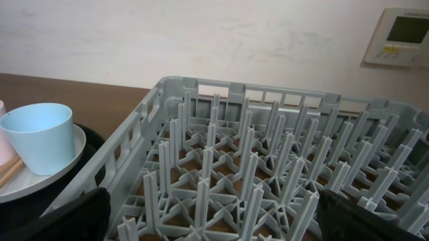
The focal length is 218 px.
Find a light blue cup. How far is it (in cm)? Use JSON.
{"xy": [37, 136], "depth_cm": 26.6}
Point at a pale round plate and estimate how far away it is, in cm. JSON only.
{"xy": [74, 153], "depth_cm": 32.9}
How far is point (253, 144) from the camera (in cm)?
41.2
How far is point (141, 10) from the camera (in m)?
0.54
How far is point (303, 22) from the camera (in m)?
0.51
